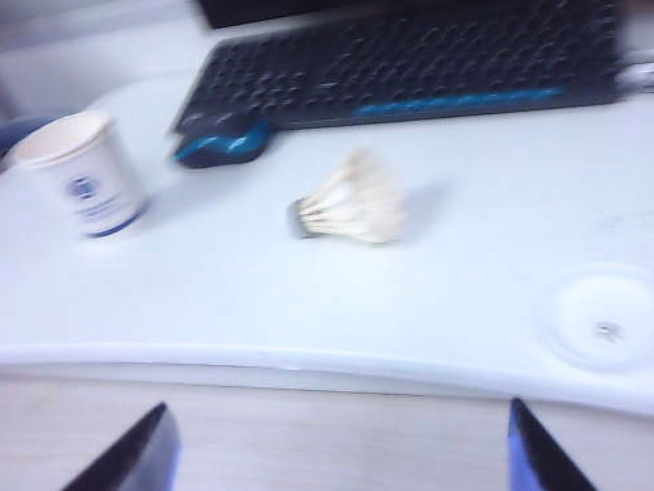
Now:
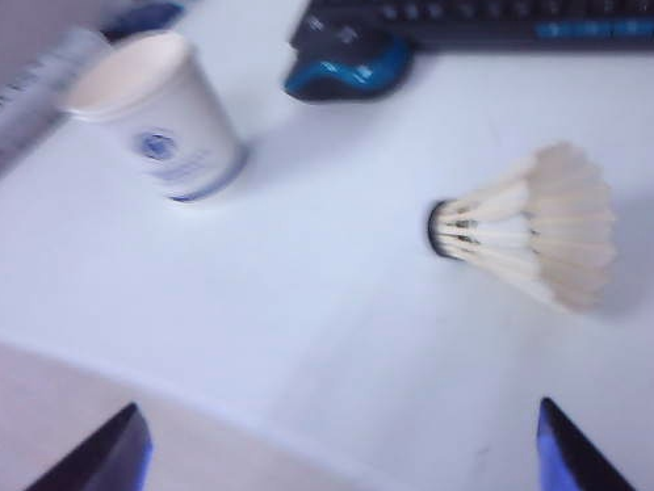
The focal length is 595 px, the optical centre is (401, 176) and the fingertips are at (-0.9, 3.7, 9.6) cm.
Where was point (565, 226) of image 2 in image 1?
[377, 203]
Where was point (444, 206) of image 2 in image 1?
[301, 203]
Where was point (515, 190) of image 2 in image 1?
[342, 187]
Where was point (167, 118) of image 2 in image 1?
[91, 167]
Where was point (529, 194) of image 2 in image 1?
[353, 189]
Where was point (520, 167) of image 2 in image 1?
[342, 171]
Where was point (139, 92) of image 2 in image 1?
[73, 145]
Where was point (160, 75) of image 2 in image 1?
[88, 133]
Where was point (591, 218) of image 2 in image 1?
[392, 197]
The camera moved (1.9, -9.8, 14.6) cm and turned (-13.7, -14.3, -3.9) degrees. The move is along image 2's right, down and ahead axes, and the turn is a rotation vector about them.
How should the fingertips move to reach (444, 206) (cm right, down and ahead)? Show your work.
In image 1: (301, 203)
Lens distortion: small
With the camera's turn undone = (301, 203) rotated by (13.7, 14.3, 3.9) degrees = (454, 57)
Shift in y = 57 − 206 = -149 px
Pixels from centre = 57 − 176 = -119 px
Depth = (focal length × move down − pixels from centre × move ahead) / shift = (595 × (-9.8) − (-119) × 14.6) / (-149) = (-5831 − (-1737.4)) / (-149) = -4093.6 / (-149) = 27.5 cm
Right of the camera = (x − centre x) × depth / focal length = (444 − 401) × 27.5 / 595 = 2.0 cm
Down from the camera = (y − centre y) × depth / focal length = (206 − 176) × 27.5 / 595 = 1.4 cm
From the fingertips = (right, down, depth) − fingertips = (2.0, 1.4, 27.5) − (-0.9, 3.7, 9.6) = (2.9, -2.3, 17.9) cm
Between the fingers? no
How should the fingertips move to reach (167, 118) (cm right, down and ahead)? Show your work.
In image 1: (91, 167)
Lens distortion: small
With the camera's turn undone = (91, 167) rotated by (13.7, 14.3, 3.9) degrees = (260, 13)
Shift in y = 13 − 118 = -105 px
Pixels from centre = 13 − 176 = -163 px
Depth = (focal length × move down − pixels from centre × move ahead) / shift = (595 × (-9.8) − (-163) × 14.6) / (-105) = (-5831 − (-2379.8)) / (-105) = -3451.2 / (-105) = 32.9 cm
Right of the camera = (x − centre x) × depth / focal length = (167 − 401) × 32.9 / 595 = -12.9 cm
Down from the camera = (y − centre y) × depth / focal length = (118 − 176) × 32.9 / 595 = -3.2 cm
From the fingertips = (right, down, depth) − fingertips = (-12.9, -3.2, 32.9) − (-0.9, 3.7, 9.6) = (-12.0, -6.9, 23.3) cm
Between the fingers? no
